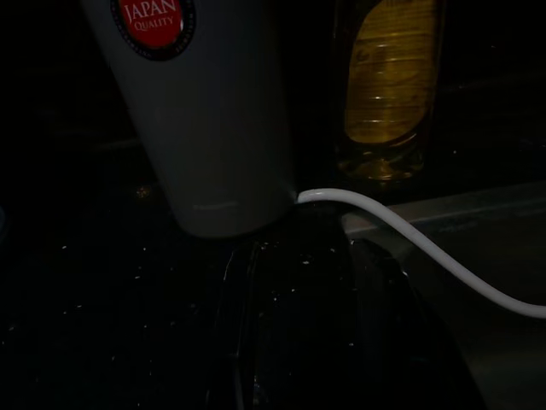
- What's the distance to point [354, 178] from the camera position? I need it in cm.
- Somewhere near 33.6 cm.
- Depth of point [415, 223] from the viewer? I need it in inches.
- It's about 11.7 in away.
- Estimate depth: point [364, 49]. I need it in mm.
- Estimated at 281 mm.
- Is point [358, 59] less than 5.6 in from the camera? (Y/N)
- N
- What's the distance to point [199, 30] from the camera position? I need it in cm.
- Point [199, 30] sits about 19.1 cm away.
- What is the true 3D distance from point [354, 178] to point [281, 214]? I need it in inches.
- About 3.7 in apart.
